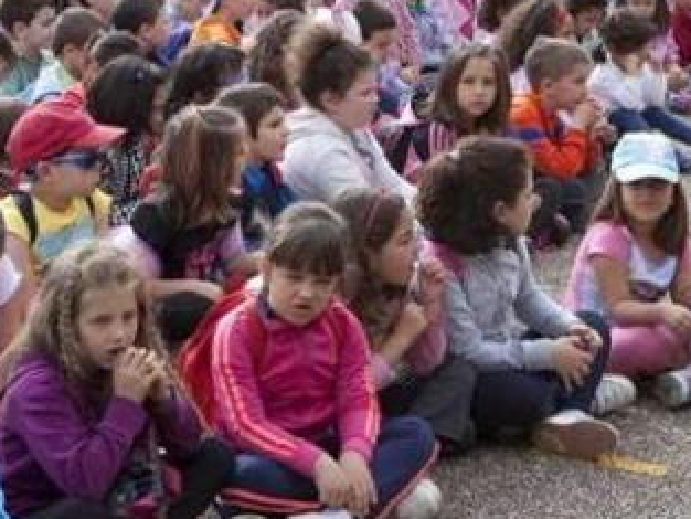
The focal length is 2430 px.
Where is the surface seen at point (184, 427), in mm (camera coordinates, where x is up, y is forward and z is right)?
(-385, 5627, -370)

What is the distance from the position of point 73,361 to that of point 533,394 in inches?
62.0

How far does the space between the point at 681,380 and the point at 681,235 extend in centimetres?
46

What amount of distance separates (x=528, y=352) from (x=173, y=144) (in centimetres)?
116

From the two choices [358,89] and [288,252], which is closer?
[288,252]

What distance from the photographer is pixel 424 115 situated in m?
9.78

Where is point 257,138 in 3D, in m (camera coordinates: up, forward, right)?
(0.38, 7.51, -0.27)

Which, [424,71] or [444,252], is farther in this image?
[424,71]

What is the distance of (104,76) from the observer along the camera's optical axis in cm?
785

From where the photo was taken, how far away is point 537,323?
681 cm

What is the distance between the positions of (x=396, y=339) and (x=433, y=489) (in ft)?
1.59

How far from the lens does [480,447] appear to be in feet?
21.8

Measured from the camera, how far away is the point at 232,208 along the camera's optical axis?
7045 mm

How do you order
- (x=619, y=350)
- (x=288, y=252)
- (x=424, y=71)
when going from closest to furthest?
(x=288, y=252) < (x=619, y=350) < (x=424, y=71)

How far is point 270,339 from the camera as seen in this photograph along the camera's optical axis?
603 cm

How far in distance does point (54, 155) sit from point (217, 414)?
1.20 meters

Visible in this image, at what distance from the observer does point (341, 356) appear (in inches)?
239

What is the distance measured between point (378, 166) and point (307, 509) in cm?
245

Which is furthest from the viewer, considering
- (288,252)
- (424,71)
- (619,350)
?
(424,71)

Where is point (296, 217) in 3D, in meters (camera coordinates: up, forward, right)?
(0.10, 5.92, -0.12)

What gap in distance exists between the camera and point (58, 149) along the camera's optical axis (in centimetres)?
690

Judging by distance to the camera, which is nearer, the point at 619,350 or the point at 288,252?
the point at 288,252

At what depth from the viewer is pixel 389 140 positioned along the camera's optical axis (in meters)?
9.63
